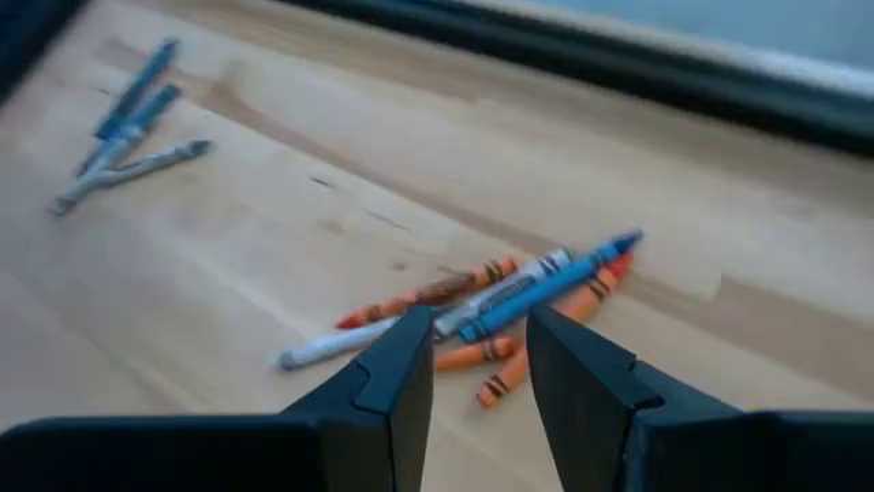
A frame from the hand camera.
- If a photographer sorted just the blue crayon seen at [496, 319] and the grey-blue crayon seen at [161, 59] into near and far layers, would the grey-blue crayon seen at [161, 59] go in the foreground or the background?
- The background.
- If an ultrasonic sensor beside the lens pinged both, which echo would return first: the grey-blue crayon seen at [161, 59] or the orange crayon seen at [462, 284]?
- The orange crayon.
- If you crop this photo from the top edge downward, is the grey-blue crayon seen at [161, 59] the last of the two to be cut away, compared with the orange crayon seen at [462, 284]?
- No.
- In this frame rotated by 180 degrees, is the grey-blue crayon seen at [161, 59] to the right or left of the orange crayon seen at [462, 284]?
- Right.
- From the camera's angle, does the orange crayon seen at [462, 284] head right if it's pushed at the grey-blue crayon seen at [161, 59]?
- No.
